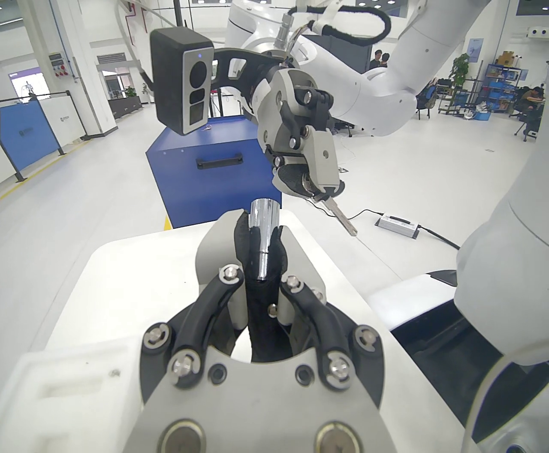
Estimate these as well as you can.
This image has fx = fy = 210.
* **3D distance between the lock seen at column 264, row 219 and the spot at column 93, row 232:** 2.14 metres
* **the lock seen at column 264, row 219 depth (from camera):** 0.12 metres
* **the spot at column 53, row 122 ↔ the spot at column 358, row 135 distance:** 5.98 metres
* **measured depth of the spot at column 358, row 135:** 3.85 metres
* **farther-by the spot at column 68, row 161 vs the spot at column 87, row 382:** 3.23 metres
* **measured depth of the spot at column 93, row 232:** 1.69 metres
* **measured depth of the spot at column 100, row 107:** 4.66 metres
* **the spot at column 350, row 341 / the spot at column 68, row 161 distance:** 5.09 metres
